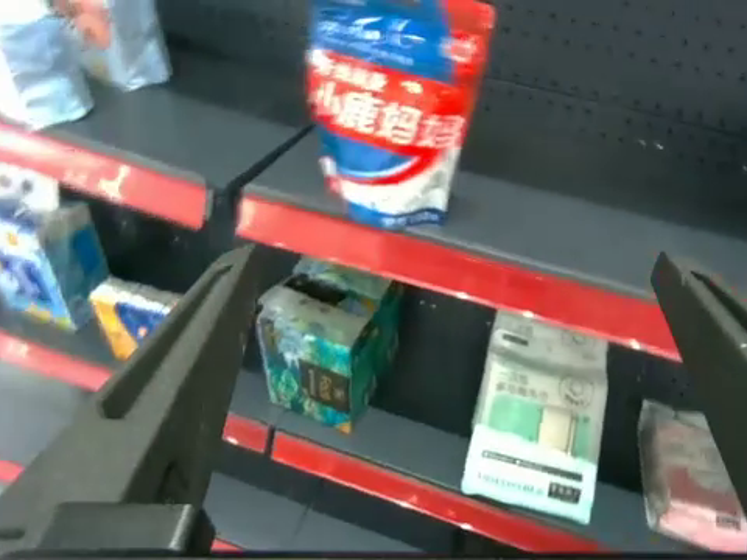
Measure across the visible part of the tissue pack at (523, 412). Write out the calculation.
True size: about 16.8 cm
Edge pixels: (478, 403), (602, 429)
Apparent size = sqrt((602 - 478)^2 + (429 - 403)^2) = 127 px
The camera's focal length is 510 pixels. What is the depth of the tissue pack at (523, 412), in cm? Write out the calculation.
Depth = focal length * true size / apparent size = 510 * 16.8 / 127 = 67.5 cm
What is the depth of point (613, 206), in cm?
53.0
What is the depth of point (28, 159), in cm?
50.4
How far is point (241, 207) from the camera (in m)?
0.469
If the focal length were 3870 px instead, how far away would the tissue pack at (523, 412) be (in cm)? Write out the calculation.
Depth = focal length * true size / apparent size = 3870 * 16.8 / 127 = 511.9 cm
